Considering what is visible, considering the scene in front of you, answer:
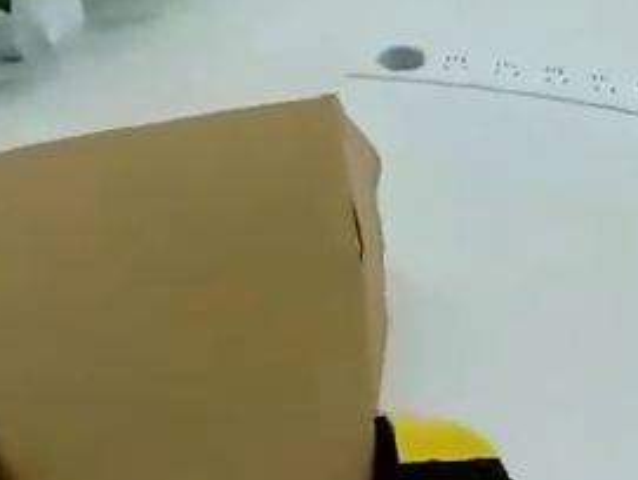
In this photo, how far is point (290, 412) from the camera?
101 millimetres

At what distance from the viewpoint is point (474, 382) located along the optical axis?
202 mm

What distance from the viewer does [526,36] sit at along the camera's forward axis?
15.49 inches

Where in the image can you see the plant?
[17, 5]

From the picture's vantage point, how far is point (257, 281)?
12.4 cm

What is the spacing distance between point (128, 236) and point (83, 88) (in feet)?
1.21

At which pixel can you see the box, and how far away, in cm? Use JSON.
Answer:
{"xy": [100, 314], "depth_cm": 12.0}

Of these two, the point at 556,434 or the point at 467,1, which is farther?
the point at 467,1

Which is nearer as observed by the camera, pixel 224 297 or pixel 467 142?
pixel 224 297

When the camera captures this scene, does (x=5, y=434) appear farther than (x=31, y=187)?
No

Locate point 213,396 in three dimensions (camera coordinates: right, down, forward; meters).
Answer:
(-0.022, 0.035, 0.104)

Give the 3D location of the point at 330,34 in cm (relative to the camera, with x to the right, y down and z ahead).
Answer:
(1.8, -18.6, 42.9)

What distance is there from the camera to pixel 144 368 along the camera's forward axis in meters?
0.11

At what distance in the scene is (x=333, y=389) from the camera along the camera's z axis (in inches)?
4.13

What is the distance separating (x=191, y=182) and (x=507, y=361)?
155 mm

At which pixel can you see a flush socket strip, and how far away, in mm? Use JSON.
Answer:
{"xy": [523, 76], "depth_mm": 350}

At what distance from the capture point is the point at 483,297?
23.0 centimetres

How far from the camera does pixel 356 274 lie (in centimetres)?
12.5

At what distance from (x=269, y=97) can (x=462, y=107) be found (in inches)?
5.70

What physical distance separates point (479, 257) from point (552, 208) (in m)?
0.06
